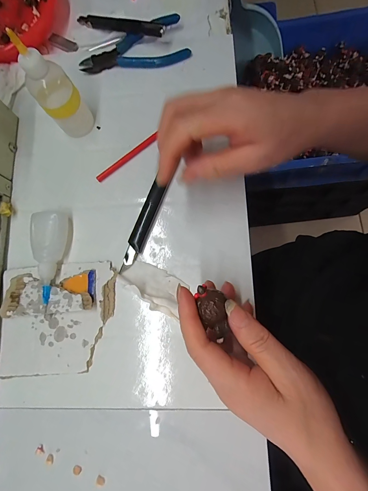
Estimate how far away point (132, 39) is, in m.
0.301
